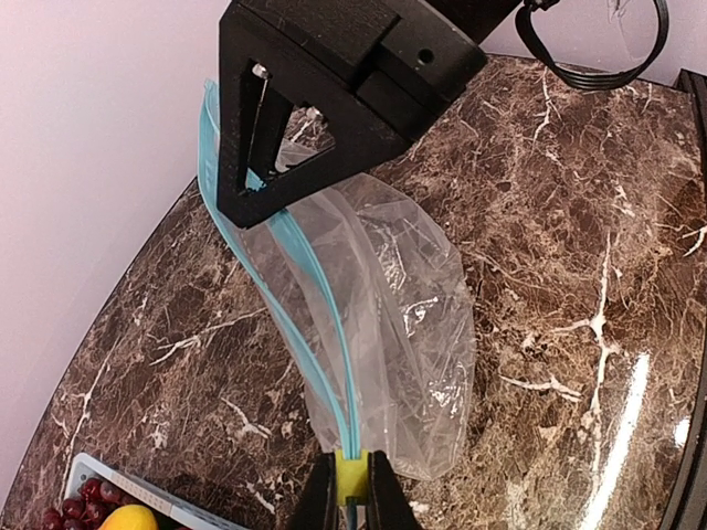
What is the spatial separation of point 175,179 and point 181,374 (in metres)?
0.347

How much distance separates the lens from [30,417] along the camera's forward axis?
16.91 inches

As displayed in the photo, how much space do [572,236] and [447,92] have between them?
31.5 centimetres

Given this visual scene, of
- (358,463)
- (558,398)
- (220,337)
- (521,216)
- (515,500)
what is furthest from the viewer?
(220,337)

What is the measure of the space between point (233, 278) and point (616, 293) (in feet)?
1.336

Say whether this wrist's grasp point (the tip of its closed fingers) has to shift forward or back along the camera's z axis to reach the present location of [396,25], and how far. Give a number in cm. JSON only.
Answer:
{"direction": "back", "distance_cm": 2.1}

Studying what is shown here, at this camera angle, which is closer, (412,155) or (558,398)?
(558,398)

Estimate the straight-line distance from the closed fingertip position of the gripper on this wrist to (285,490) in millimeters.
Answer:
247

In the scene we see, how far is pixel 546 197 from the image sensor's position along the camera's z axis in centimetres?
35.6

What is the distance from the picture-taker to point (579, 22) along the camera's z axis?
44.0 cm

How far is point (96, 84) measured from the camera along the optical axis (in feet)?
1.373

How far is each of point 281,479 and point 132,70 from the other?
57.5 cm

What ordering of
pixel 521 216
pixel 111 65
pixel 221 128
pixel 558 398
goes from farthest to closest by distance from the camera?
pixel 111 65 > pixel 521 216 > pixel 558 398 > pixel 221 128

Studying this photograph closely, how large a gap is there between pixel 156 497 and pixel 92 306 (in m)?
0.391

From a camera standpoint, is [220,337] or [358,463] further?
[220,337]

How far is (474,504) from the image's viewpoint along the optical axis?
0.238 meters

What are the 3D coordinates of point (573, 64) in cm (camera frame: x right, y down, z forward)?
(39.6, -34.8, 50.7)

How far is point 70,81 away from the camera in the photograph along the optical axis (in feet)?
1.261

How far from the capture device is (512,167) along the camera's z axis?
1.282 feet

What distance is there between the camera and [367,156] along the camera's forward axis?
0.100m

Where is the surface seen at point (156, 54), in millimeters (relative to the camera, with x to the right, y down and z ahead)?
(-294, -331, 479)

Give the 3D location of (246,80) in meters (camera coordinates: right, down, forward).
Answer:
(-0.030, -0.056, 0.103)

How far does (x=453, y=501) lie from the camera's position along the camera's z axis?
24.4 centimetres

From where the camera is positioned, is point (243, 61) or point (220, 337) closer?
point (243, 61)

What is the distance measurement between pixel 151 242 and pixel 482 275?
0.470m

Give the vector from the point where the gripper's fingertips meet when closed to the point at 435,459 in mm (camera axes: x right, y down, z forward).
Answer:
(69, 98, 172)

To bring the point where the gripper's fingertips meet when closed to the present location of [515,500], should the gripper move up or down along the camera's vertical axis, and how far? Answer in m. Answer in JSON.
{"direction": "down", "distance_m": 0.123}
